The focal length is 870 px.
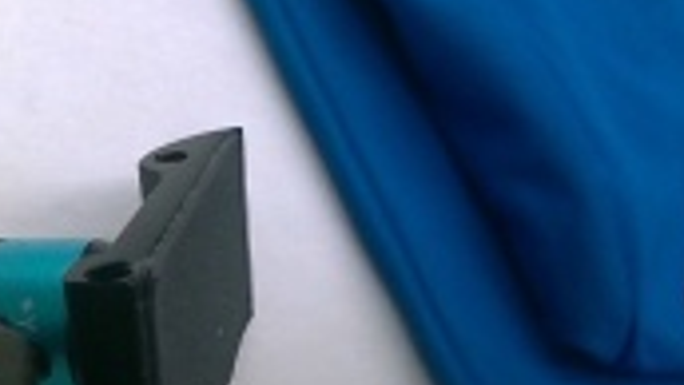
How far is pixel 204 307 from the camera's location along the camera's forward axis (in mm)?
80

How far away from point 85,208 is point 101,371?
0.043m

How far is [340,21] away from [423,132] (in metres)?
0.023

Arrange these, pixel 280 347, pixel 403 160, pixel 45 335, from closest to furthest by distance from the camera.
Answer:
pixel 45 335, pixel 280 347, pixel 403 160

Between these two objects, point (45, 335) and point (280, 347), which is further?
point (280, 347)

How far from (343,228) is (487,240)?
0.87 inches

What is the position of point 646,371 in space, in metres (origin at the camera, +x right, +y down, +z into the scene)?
(0.045, 0.026, 0.125)

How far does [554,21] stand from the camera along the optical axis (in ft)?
0.479

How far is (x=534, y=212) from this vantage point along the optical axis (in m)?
0.123

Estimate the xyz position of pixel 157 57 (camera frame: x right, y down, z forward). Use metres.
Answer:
(-0.026, -0.019, 0.124)

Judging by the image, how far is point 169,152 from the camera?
95 mm

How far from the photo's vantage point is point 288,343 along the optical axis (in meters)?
0.110

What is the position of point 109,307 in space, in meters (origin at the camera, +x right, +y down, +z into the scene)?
(-0.017, 0.009, 0.067)

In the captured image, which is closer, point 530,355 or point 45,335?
point 45,335

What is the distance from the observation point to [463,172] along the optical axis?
13.3 centimetres

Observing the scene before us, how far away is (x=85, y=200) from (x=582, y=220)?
0.067 meters

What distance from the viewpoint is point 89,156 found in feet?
0.365

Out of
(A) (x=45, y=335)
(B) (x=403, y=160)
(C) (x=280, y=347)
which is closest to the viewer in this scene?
(A) (x=45, y=335)

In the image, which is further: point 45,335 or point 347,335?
point 347,335

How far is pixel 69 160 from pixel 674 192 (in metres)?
0.099

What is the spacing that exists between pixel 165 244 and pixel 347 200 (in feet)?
0.178

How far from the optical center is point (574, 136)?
0.413ft

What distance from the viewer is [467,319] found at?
11.9cm
